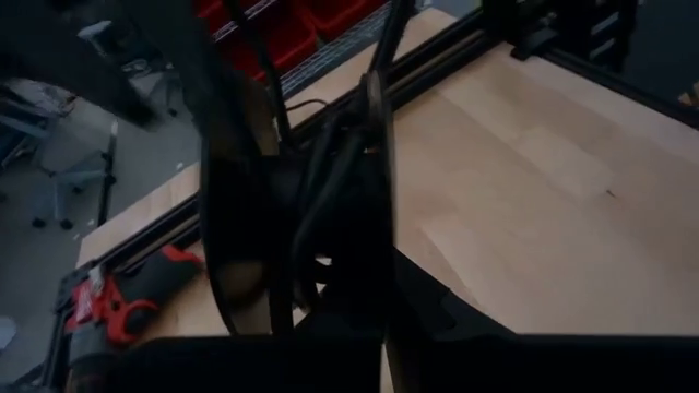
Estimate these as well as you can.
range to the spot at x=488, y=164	37.8cm
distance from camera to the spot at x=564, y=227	30.8cm
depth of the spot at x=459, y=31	49.9cm
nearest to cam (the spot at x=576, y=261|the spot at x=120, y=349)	the spot at x=576, y=261
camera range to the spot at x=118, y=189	238.9cm
